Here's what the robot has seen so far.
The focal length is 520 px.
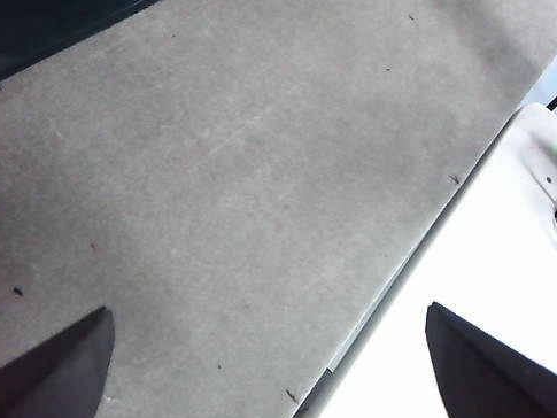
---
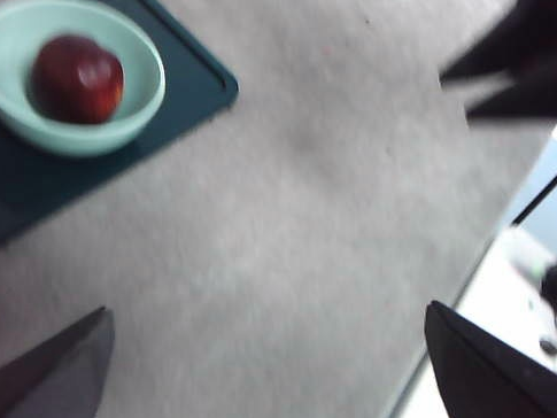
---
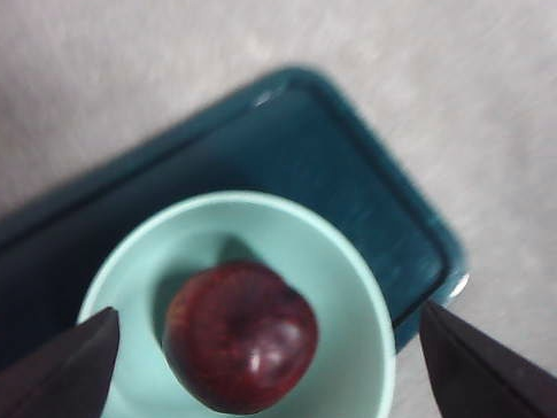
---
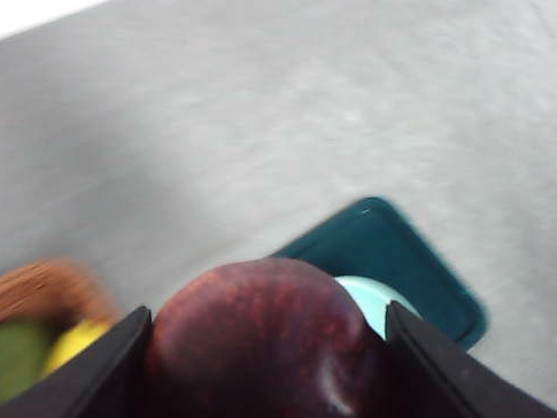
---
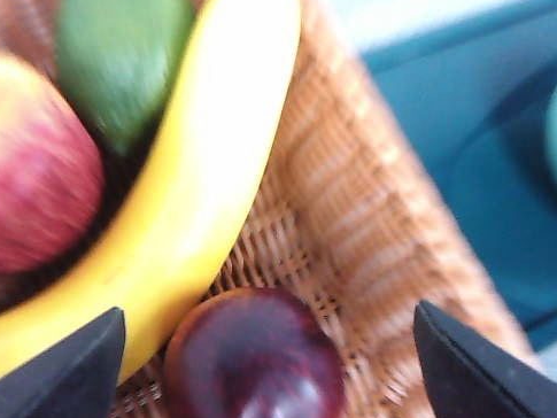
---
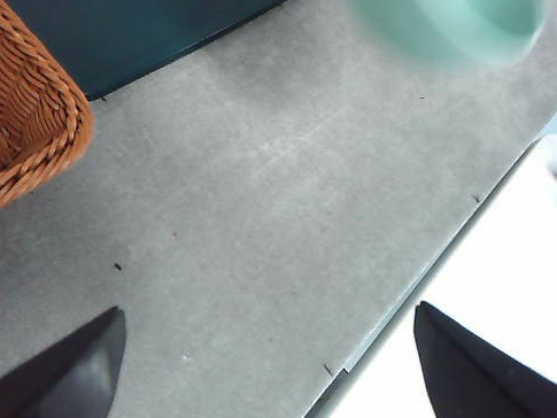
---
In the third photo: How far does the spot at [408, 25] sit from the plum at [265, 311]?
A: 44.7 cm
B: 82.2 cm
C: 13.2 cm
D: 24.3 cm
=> D: 24.3 cm
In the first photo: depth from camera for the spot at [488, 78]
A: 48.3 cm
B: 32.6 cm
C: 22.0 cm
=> A: 48.3 cm
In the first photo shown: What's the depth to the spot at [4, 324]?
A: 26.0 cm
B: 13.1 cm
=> A: 26.0 cm
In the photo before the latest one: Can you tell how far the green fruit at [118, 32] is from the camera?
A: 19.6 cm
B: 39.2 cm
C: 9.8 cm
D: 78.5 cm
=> A: 19.6 cm
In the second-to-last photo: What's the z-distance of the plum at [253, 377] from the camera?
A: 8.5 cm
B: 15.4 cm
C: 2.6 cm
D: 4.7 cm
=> B: 15.4 cm
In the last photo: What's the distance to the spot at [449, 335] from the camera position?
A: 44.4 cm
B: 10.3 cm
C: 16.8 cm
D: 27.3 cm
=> B: 10.3 cm
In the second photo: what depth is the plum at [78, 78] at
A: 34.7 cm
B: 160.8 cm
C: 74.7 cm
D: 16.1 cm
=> A: 34.7 cm
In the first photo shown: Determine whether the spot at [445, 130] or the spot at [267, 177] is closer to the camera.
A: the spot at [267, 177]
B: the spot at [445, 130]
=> A: the spot at [267, 177]
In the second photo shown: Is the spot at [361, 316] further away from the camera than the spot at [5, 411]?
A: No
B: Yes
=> B: Yes
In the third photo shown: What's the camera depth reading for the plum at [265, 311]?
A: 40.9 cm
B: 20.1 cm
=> B: 20.1 cm
